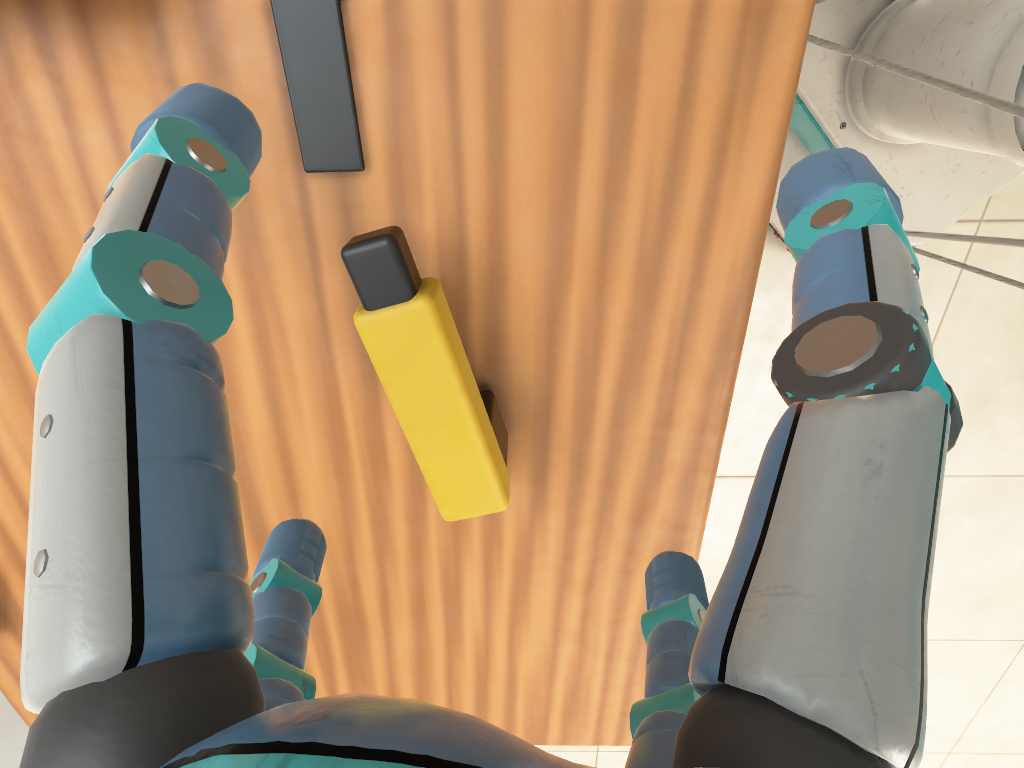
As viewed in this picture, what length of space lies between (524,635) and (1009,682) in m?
2.038

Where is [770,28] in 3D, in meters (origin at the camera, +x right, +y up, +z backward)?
(0.132, 0.181, -0.284)

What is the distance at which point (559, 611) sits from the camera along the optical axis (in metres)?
0.503

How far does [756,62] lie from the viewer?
292 millimetres

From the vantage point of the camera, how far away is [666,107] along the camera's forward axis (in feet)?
0.993

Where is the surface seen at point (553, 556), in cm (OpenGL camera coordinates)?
(3.5, -14.5, -47.0)

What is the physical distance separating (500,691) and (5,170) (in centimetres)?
57.1

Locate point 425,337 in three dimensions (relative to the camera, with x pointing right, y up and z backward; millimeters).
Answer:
(-45, 24, -289)

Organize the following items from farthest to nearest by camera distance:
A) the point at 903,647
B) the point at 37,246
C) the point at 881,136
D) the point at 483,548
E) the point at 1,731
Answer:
the point at 1,731, the point at 881,136, the point at 483,548, the point at 37,246, the point at 903,647

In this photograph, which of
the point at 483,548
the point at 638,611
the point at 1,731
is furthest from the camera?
the point at 1,731

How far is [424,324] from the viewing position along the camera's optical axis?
286 millimetres

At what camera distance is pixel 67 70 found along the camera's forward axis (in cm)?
29.8

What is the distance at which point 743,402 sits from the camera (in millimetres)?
1230

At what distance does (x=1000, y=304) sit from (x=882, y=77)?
73.8cm

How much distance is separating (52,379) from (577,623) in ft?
1.704

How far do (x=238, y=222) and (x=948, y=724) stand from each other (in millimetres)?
2487

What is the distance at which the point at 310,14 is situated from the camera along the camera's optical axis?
11.05 inches

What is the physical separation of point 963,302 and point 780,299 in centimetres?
36.4

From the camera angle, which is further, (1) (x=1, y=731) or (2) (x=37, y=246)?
(1) (x=1, y=731)

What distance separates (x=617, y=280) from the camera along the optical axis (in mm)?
351

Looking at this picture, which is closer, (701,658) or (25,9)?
(701,658)

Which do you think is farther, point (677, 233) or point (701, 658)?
point (677, 233)

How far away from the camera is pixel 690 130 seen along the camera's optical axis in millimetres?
308
